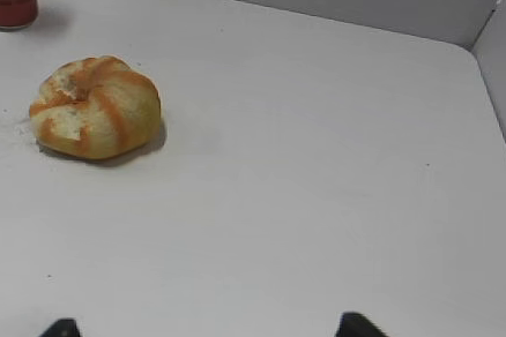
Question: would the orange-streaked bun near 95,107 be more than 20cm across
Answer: Nope

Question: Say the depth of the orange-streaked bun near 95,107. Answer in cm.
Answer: 42.2cm

